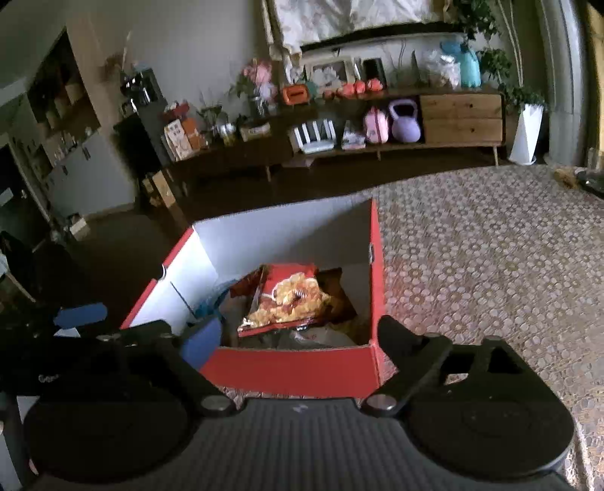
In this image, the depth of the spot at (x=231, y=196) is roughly 204 centimeters.
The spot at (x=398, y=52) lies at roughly 142 centimeters from the camera.
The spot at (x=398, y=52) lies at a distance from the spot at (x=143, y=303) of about 196 centimeters.
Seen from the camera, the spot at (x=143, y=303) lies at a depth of 31 centimeters.
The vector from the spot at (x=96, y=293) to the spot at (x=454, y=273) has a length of 212 centimeters.
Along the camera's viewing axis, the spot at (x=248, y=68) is 172 centimeters out.
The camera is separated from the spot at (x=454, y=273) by 34 centimeters.
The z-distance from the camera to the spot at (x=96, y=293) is 164 centimeters.
